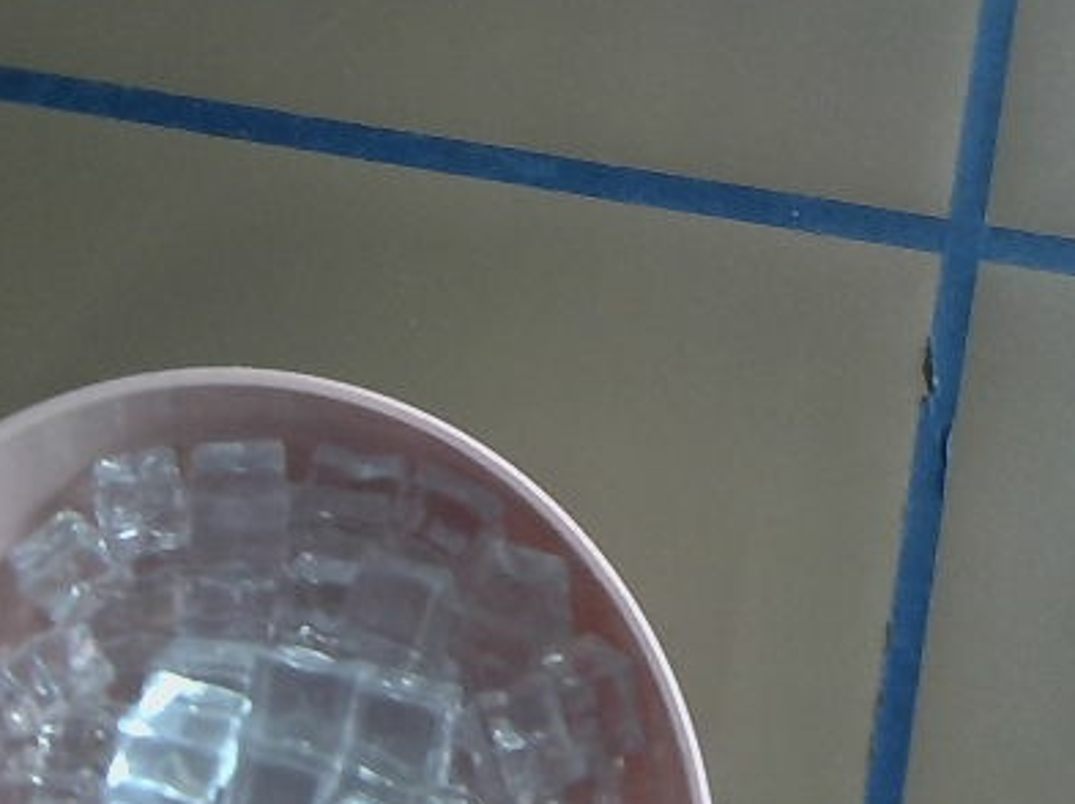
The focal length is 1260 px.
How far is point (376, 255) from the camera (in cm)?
36.2
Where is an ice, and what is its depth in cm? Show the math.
Location: (61, 564)
Endpoints: (34, 530), (97, 606)
Size in pixels = √((97 − 34)² + (606 − 530)²) = 99 px
True size ≈ 2.4 cm
Depth = focal length × true size / size in pixels = 1260 × 2.4 / 99 = 30.5 cm
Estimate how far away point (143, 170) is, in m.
0.37
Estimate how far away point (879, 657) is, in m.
0.34
